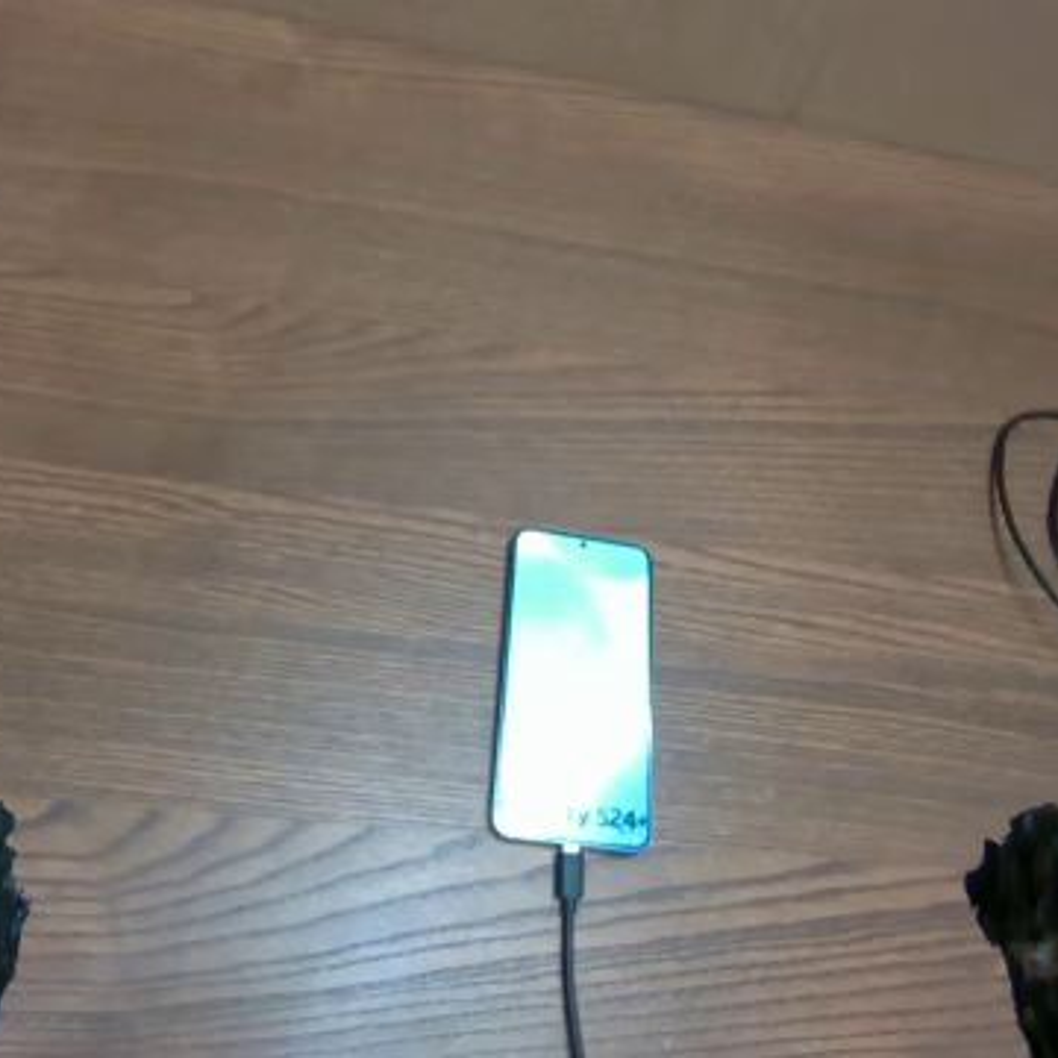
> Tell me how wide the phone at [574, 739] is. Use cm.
7.4
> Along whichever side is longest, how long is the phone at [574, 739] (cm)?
15.6
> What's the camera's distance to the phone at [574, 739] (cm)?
45.8
